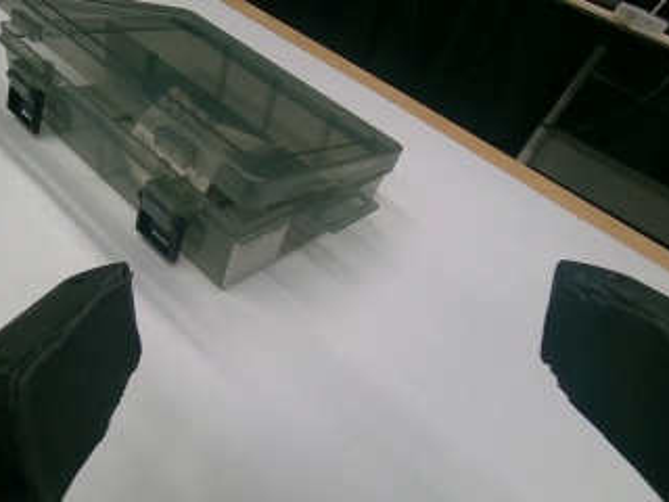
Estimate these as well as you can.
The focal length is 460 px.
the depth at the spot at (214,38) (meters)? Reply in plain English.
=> Looking through the camera, the spot at (214,38) is about 0.318 m away.
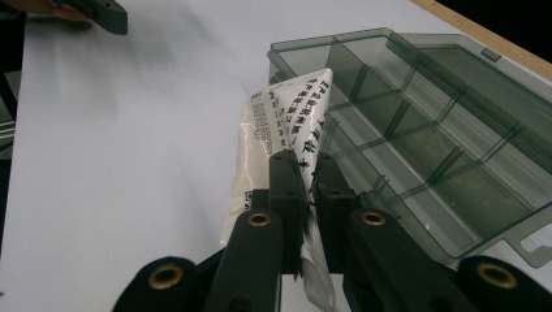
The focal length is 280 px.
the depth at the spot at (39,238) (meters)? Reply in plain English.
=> Looking through the camera, the spot at (39,238) is about 0.159 m away.
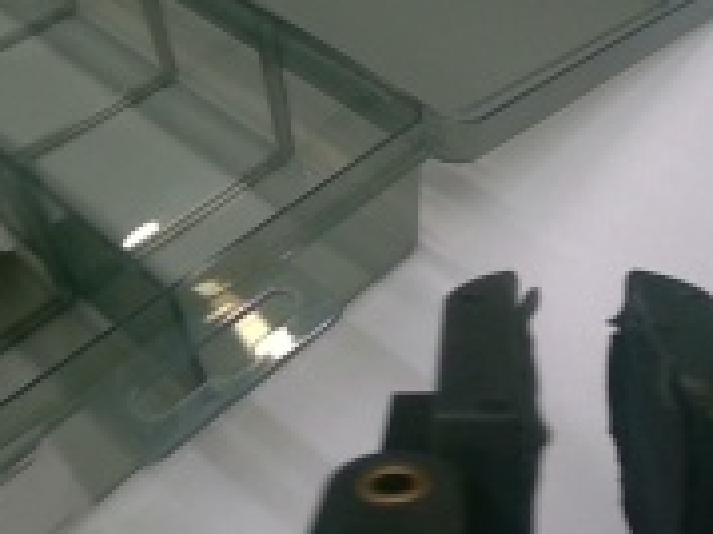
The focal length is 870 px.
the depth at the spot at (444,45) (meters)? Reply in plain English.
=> Looking through the camera, the spot at (444,45) is about 0.261 m away.
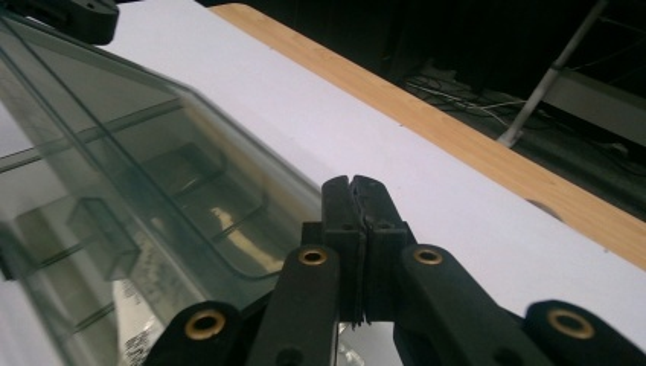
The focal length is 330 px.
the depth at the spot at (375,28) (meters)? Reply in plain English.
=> Looking through the camera, the spot at (375,28) is about 1.358 m away.
